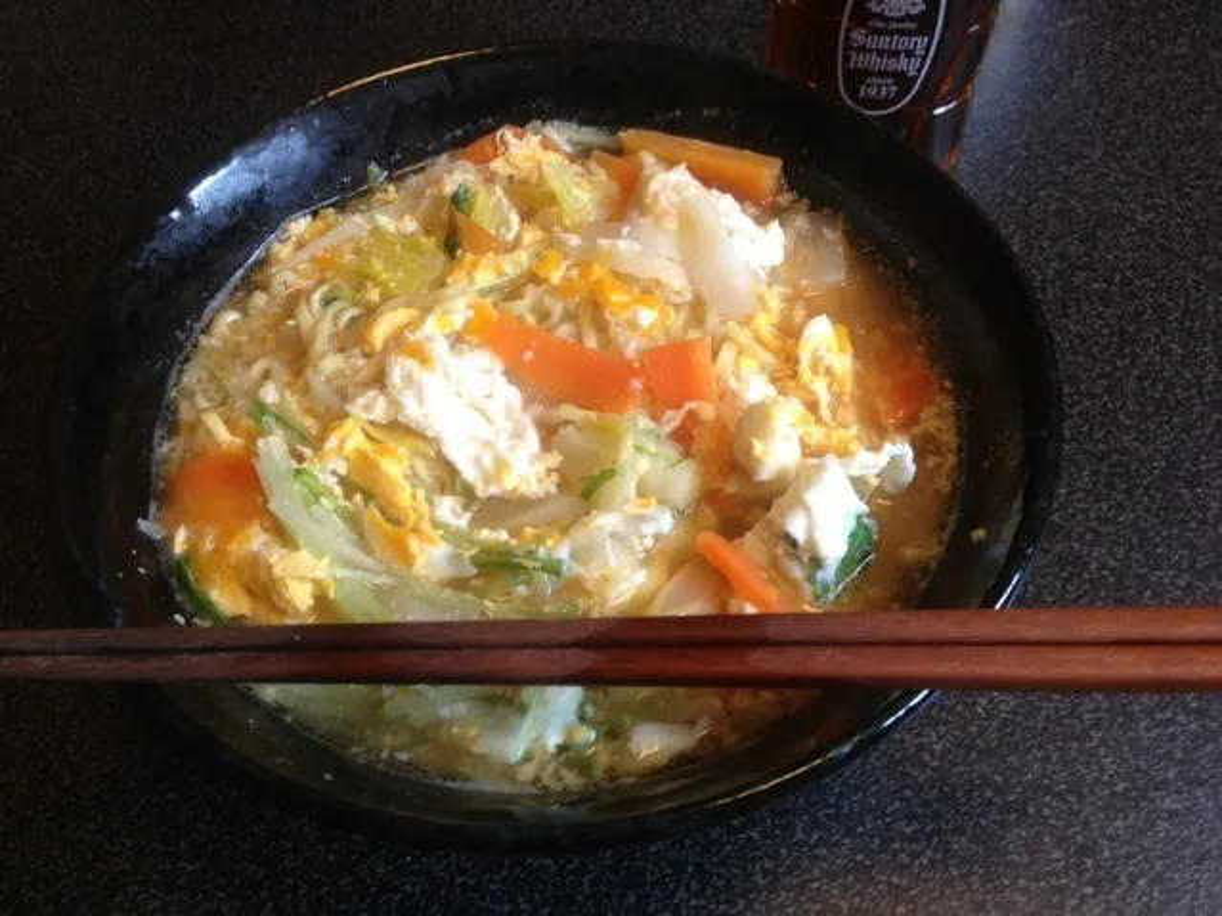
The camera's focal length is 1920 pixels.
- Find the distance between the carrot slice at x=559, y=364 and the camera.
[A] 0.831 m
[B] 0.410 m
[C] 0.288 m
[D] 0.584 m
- B
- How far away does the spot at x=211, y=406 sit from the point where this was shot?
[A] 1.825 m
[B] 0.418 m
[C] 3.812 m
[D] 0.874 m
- B
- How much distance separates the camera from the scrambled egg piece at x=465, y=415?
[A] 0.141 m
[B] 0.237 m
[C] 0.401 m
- C
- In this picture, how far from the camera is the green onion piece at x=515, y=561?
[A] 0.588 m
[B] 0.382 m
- B
